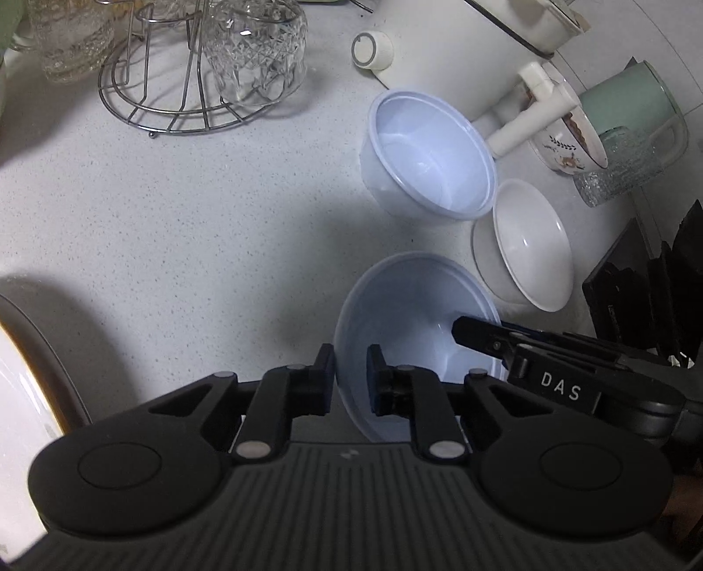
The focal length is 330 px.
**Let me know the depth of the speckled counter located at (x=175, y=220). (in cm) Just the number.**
18.4

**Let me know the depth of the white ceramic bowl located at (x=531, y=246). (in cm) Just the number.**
29.6

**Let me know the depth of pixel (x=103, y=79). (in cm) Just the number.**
17.7

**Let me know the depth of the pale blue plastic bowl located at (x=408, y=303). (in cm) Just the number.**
20.2

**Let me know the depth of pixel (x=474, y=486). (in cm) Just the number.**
4.8

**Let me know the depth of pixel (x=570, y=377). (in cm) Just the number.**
11.3

